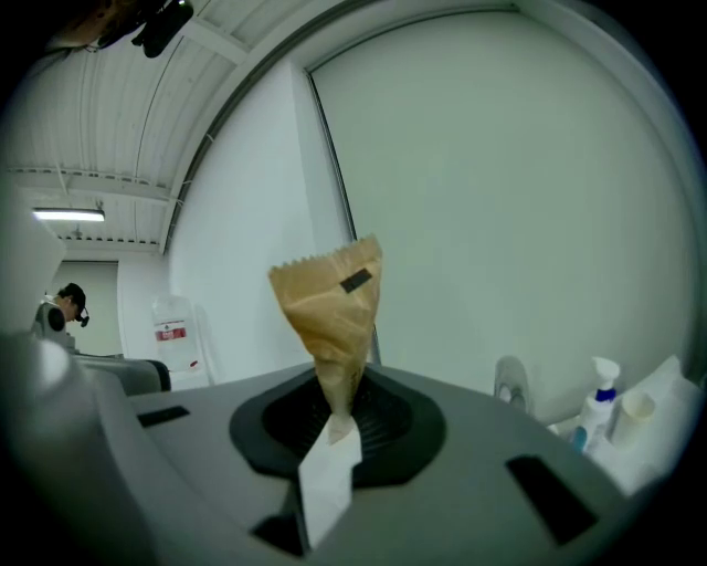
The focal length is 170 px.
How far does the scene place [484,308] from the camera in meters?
0.32

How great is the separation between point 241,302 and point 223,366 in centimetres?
44.5

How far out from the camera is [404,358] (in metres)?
0.40

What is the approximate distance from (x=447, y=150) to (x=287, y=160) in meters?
0.45

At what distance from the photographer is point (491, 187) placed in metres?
0.30

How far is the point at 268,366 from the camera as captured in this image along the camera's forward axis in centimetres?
44.1

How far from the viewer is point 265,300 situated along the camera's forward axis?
17.29 inches

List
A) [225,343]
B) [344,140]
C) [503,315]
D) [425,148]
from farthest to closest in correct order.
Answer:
[225,343], [344,140], [425,148], [503,315]

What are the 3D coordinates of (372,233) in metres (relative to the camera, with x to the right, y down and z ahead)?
(0.061, -0.132, 0.452)

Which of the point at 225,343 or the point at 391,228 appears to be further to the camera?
the point at 225,343

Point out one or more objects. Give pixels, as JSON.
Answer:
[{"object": "tan paper-wrapped toothbrush", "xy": [331, 304]}]

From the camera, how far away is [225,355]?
62.2cm

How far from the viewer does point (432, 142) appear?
0.36 metres

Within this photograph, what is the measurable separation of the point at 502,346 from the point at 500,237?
24.9cm

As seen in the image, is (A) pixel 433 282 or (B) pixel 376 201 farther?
(B) pixel 376 201

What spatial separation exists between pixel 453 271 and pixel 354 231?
0.29 m

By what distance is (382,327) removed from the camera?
17.02 inches

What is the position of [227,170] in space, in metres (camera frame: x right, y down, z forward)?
(-0.663, -0.592, 0.675)
